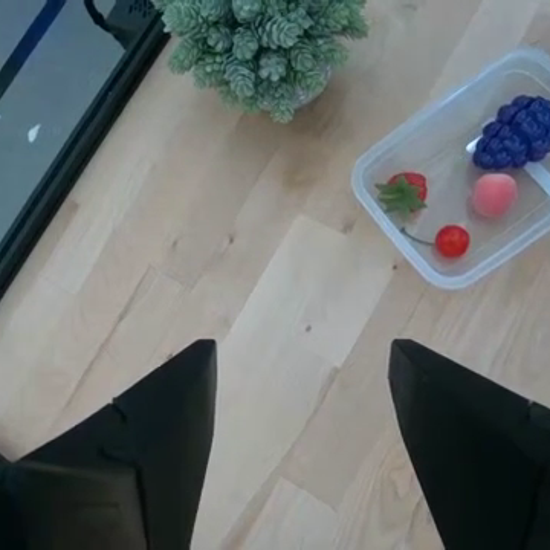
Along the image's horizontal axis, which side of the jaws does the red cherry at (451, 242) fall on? right
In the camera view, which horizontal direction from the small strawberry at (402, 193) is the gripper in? left
